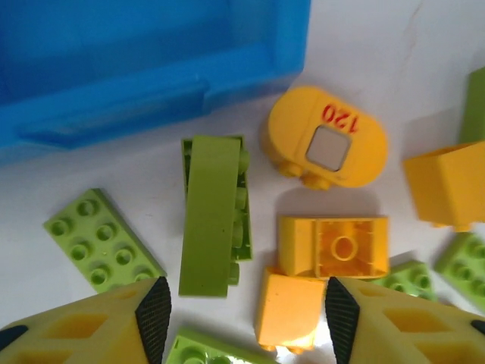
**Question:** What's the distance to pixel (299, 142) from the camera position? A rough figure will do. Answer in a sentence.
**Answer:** From the viewpoint of this photo, pixel (299, 142) is 6 inches away.

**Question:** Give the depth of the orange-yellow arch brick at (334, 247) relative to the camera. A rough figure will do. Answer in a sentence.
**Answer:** The z-distance from the camera to the orange-yellow arch brick at (334, 247) is 6 inches.

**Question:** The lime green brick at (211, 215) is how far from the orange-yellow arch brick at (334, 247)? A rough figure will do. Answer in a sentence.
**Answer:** The real-world distance between the orange-yellow arch brick at (334, 247) and the lime green brick at (211, 215) is approximately 3 inches.

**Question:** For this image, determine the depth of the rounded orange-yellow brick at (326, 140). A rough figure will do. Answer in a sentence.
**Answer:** Looking through the camera, the rounded orange-yellow brick at (326, 140) is about 6 inches away.

